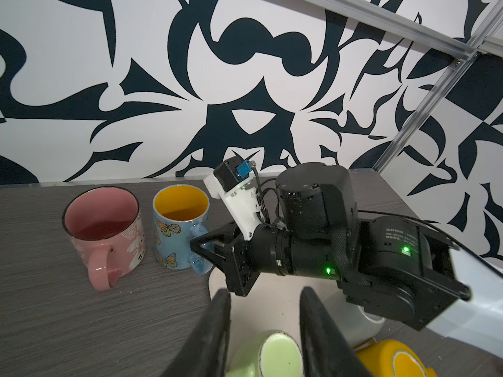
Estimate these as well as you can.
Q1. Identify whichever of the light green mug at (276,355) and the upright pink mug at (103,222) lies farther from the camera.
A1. the upright pink mug

